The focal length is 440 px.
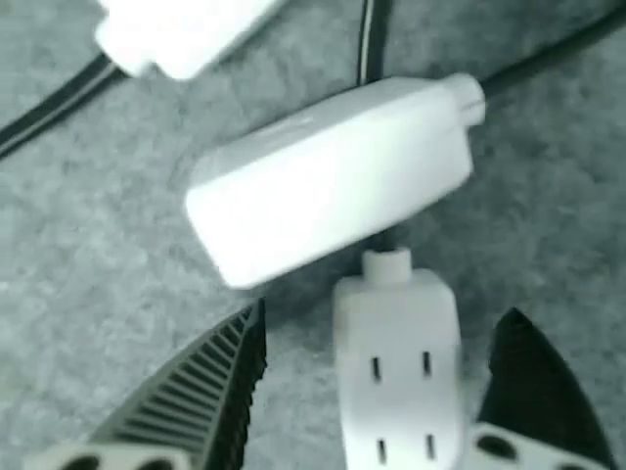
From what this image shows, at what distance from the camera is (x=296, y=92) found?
0.381 feet

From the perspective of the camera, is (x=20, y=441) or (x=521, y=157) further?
(x=20, y=441)

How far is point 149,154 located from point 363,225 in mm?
67

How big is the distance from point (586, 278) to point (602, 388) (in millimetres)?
47

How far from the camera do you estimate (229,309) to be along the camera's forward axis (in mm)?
145

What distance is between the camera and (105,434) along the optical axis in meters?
0.079

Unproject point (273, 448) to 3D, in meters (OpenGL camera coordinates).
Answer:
(-0.011, -0.083, -0.171)

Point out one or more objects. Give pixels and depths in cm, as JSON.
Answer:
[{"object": "outlet socket", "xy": [396, 363], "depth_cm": 11.3}]

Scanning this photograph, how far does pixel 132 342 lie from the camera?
5.95 inches

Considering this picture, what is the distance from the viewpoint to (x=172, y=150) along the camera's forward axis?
12.3 centimetres

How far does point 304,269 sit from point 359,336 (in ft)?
0.091

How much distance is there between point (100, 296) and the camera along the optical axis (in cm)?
14.3

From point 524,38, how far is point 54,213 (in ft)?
0.443

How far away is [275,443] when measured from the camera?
169 millimetres

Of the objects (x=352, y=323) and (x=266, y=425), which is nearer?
(x=352, y=323)

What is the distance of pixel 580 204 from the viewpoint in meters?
0.119

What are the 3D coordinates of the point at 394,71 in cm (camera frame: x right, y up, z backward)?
(2.3, 4.0, -11.0)
